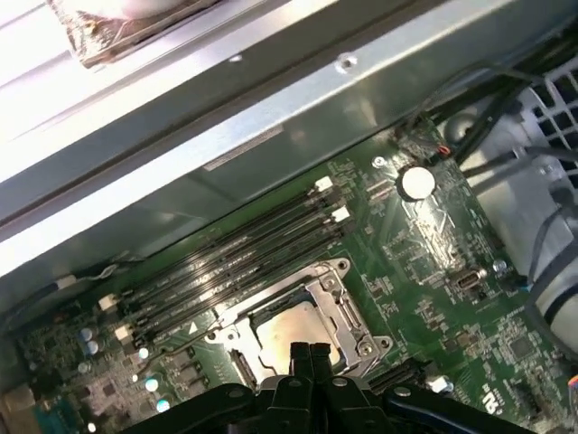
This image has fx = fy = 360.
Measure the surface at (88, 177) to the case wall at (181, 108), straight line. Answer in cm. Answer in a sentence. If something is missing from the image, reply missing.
In the real scene, the surface at (88, 177) and the case wall at (181, 108) are separated by 2.6 centimeters, point to point.

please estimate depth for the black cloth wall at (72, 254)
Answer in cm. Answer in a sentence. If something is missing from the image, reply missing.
missing

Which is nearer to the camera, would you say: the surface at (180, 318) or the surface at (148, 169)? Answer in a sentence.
Depth-wise, of the surface at (180, 318) and the surface at (148, 169), the nearer is the surface at (148, 169).

